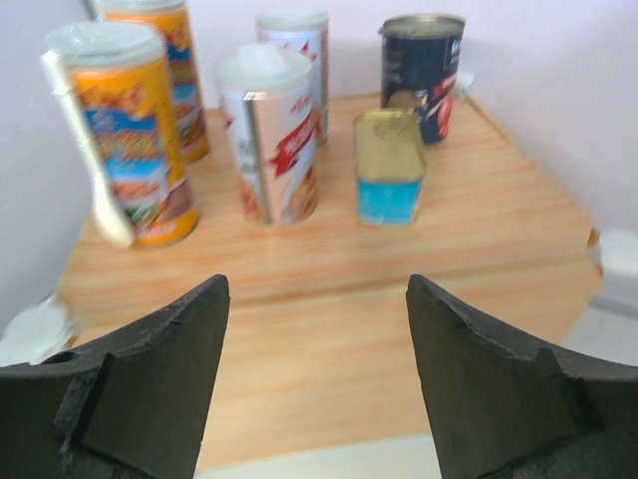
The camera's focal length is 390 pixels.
Aligning the TCP with the can at <422, 44> requires a shift to the right.
The left/right displacement of the tin at <391, 165> relative to the tool tip is 5.5 cm to the right.
Projected onto the approach axis, the distance from the fingertips to the can at <422, 44> comes to 26.2 cm.
In the pointing direction, the distance still to close between the jaws and the tin at <391, 165> is 14.7 cm.
